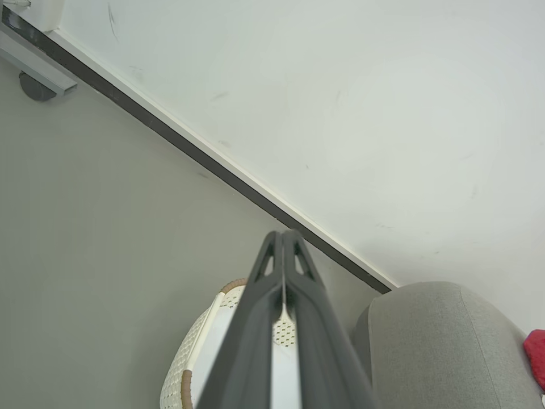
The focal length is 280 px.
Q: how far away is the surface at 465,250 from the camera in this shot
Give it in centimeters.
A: 80.5cm
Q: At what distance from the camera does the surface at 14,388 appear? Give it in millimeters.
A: 328mm
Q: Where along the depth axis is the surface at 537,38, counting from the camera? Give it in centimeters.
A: 48.3cm
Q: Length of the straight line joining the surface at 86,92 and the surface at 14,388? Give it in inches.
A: 24.3in
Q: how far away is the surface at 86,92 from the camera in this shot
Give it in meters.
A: 0.669m
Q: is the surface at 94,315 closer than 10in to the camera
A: no
